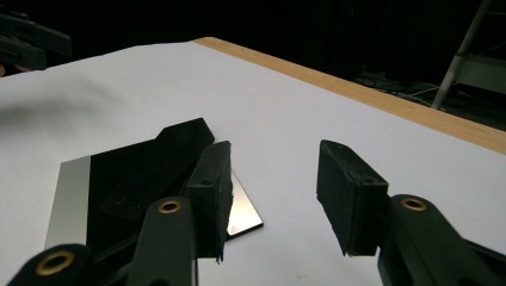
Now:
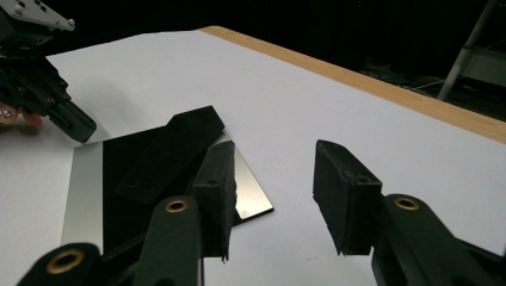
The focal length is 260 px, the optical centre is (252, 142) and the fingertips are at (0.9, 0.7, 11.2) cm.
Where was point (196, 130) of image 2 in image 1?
[185, 143]
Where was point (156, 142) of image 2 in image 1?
[145, 156]
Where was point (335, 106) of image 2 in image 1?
[328, 116]
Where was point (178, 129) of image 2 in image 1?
[167, 142]
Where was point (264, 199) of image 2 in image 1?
[253, 214]
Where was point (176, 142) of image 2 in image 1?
[165, 156]
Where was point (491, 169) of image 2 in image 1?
[486, 179]
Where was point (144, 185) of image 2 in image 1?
[131, 201]
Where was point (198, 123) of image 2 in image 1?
[188, 136]
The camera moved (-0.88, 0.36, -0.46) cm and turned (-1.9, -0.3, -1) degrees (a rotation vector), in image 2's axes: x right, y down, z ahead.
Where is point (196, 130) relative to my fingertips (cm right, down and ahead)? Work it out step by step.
Match in image 1: (185, 143)
Lens distortion: small, but there's too little parallax to triangulate reliably
Depth ~ 28.6 cm
Right of the camera = (x - centre x) * depth / focal length = (196 - 252) * 28.6 / 260 = -6.2 cm
Down from the camera = (y - centre y) * depth / focal length = (130 - 142) * 28.6 / 260 = -1.3 cm
Offset = (right, down, depth) - fingertips = (-6.2, -1.3, 28.6) - (0.9, 0.7, 11.2) = (-7.1, -2.0, 17.4) cm
Between the fingers? no
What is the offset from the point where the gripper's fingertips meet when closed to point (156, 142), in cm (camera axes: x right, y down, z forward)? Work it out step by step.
Match in image 1: (145, 156)
Lens distortion: small
Without the rotation = (145, 156) rotated by (1.9, 0.3, 1) degrees = (147, 145)
Disparity in x = 147 - 156 = -9 px, too small to triangulate
Depth ~ 27.5 cm
Right of the camera = (x - centre x) * depth / focal length = (156 - 252) * 27.5 / 260 = -10.2 cm
Down from the camera = (y - centre y) * depth / focal length = (142 - 142) * 27.5 / 260 = 0.0 cm
Offset = (right, down, depth) - fingertips = (-10.2, 0.0, 27.5) - (0.9, 0.7, 11.2) = (-11.1, -0.7, 16.3) cm
Between the fingers? no
